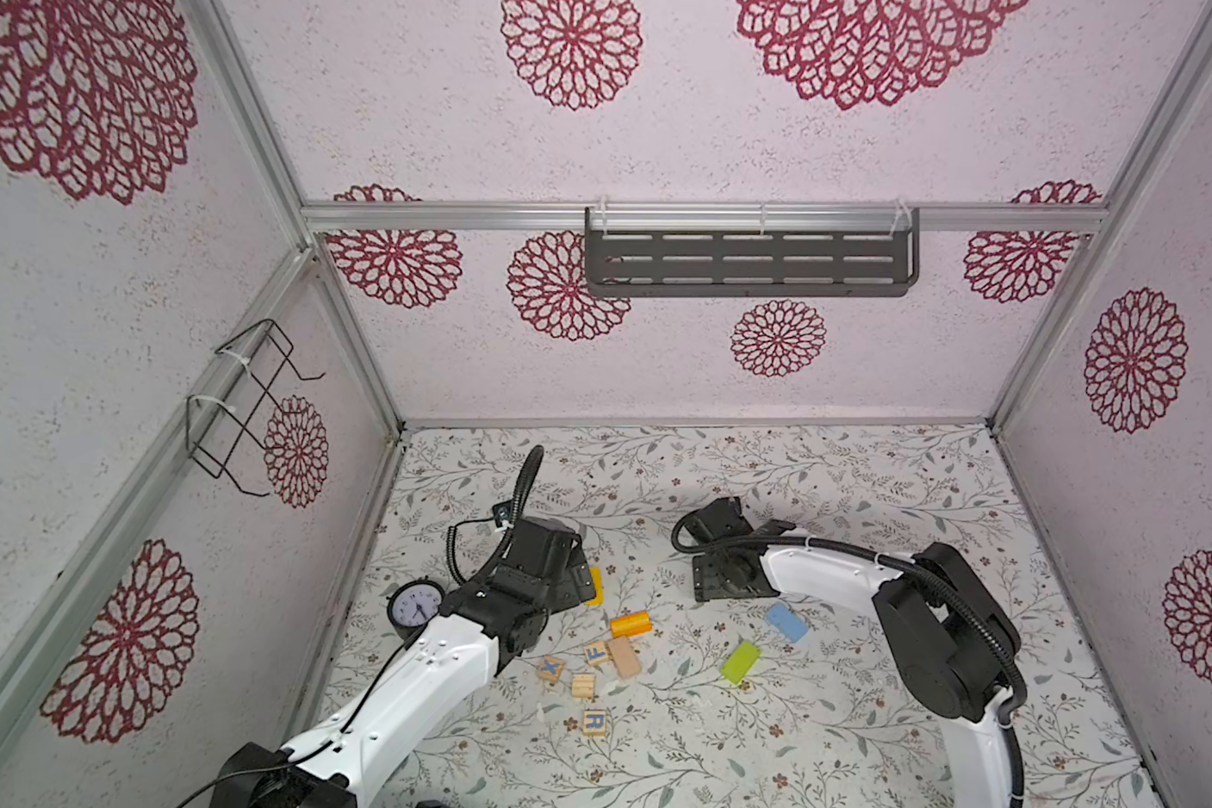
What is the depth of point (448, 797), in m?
0.82
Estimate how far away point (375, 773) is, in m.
0.46
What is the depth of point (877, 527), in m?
1.09
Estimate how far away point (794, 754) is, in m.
0.85
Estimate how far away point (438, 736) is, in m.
0.86
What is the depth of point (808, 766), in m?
0.84
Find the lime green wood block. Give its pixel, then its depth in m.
(736, 668), 0.920 m
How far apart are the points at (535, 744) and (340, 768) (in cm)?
45.6
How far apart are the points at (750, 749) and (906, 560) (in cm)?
40.3
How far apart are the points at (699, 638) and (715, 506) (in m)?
0.25
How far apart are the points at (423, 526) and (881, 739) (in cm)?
78.6
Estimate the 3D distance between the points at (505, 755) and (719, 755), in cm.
28.5
